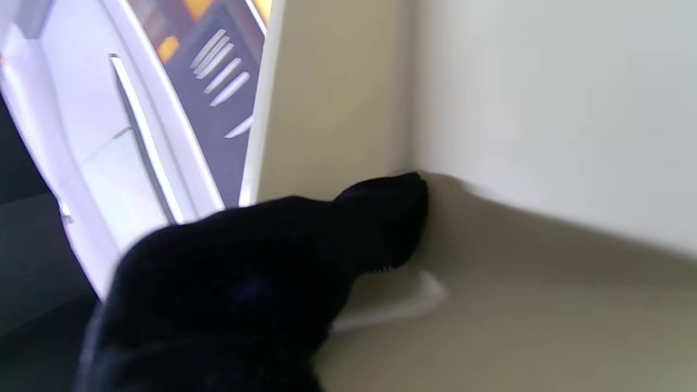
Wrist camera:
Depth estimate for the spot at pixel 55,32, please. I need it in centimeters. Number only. 55.8
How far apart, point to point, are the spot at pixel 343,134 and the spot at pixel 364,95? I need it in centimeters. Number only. 1.7
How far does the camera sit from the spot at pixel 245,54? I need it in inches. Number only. 16.4
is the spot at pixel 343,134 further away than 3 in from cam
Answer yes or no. Yes.
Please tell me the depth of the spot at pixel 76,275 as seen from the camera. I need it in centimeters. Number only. 150.6
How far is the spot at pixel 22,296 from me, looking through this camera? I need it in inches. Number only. 51.0
